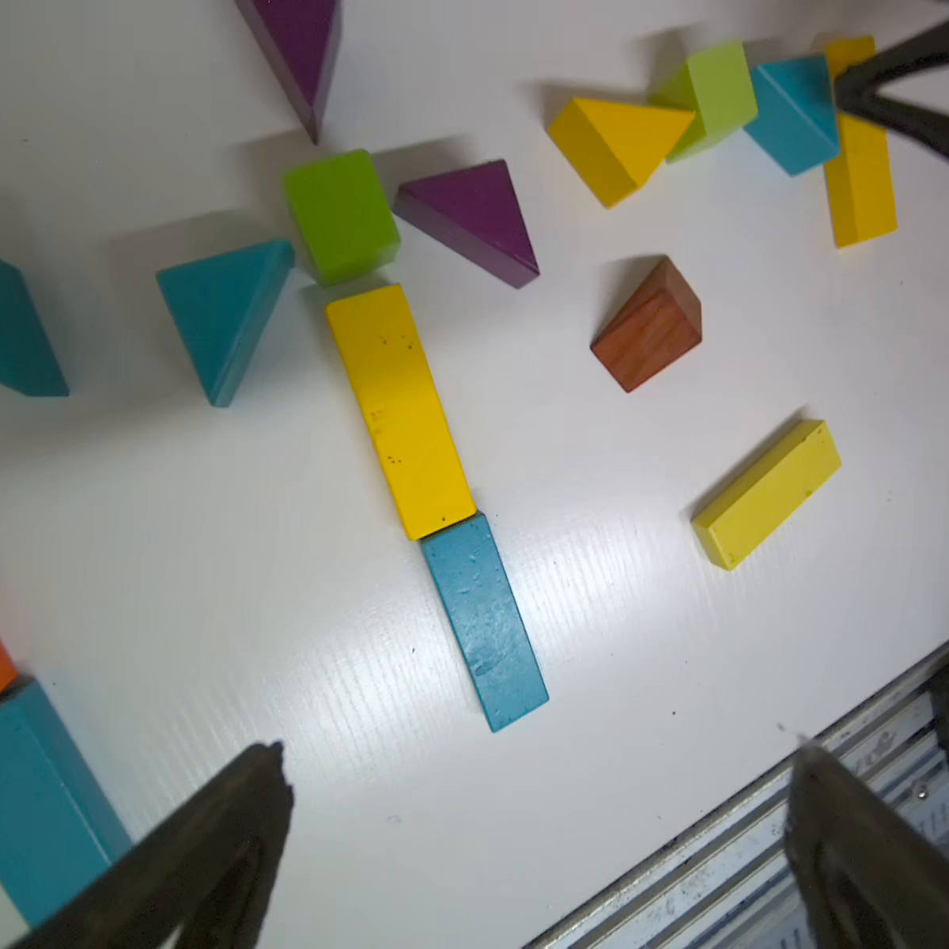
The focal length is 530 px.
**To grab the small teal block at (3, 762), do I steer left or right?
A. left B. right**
A. left

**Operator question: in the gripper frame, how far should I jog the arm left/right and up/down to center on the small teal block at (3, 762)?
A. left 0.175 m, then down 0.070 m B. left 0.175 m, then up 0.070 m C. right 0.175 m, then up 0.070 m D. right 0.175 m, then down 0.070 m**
A. left 0.175 m, then down 0.070 m

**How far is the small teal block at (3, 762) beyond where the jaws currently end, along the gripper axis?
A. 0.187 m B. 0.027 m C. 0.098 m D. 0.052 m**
D. 0.052 m

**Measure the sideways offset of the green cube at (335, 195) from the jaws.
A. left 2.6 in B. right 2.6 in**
A. left 2.6 in

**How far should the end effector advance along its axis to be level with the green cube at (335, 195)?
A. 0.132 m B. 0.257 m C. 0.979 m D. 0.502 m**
A. 0.132 m

